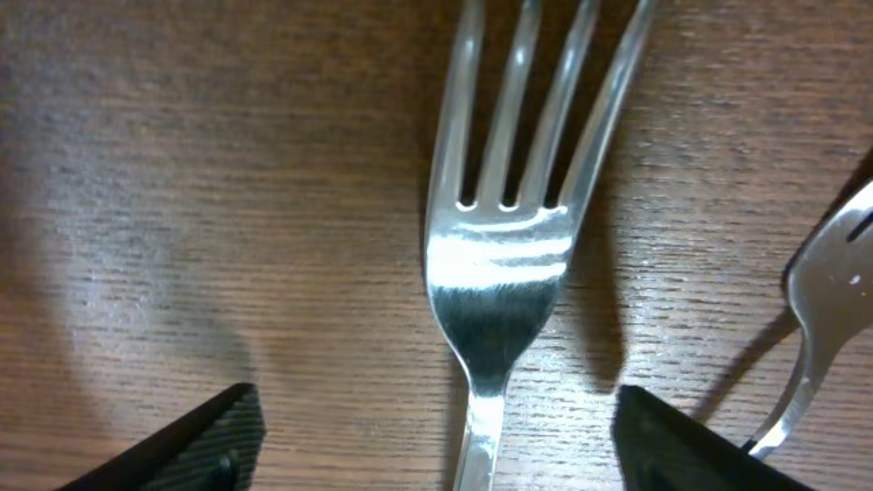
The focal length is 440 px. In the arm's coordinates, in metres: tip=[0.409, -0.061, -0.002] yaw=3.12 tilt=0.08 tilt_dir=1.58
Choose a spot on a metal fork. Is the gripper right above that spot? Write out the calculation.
Metal fork: at (498, 244)
Spot straight below the gripper: (431, 383)
Error right in the picture ≈ 0.011 m
Error up in the picture ≈ 0.039 m
Picture right, in the arm's axes = (cos(yaw), sin(yaw)) = (cos(3.12), sin(3.12)) = (-1.000, 0.022)
Picture up, in the arm's axes = (-sin(yaw), cos(yaw)) = (-0.022, -1.000)
Move = error right × picture right + error up × picture up = 0.011 × (-1.000, 0.022) + 0.039 × (-0.022, -1.000) = (-0.012, -0.039) m
New position = tip + move = (0.409, -0.061) + (-0.012, -0.039) = (0.397, -0.100) m
Length of the move = √((-0.012)² + (-0.039)²) = 0.041 m
Lined up (within 0.02 m)? 0.041 ≥ 0.02, so no
